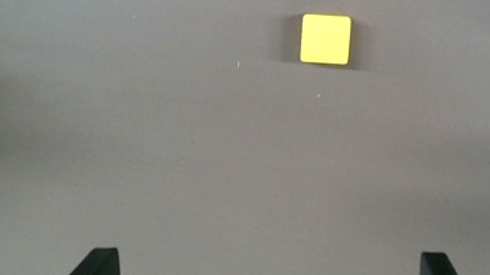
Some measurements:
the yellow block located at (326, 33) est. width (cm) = 5
